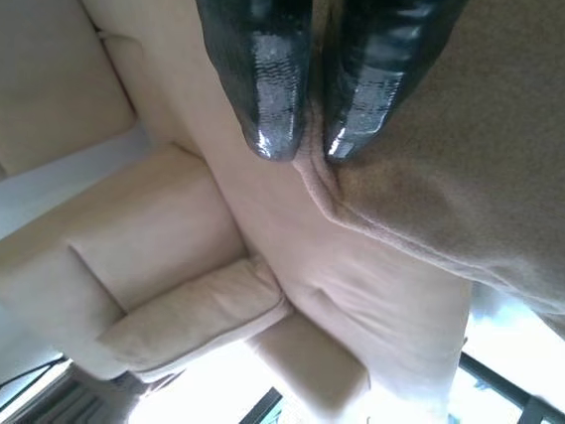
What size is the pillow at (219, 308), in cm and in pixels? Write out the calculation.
Physical size ~ 44.2 cm
Opposite edges: (114, 354), (276, 284)
Size in the image = sqrt((276 - 114)**2 + (354 - 284)**2) = 176 px
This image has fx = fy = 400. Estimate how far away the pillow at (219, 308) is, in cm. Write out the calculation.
Depth = focal length * physical size / size in the image = 400 * 44.2 / 176 = 100.5 cm
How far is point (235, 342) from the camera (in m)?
1.069
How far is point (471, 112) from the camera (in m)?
0.094
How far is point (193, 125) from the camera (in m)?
0.868
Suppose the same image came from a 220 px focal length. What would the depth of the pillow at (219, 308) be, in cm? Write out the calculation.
Depth = focal length * physical size / size in the image = 220 * 44.2 / 176 = 55.2 cm
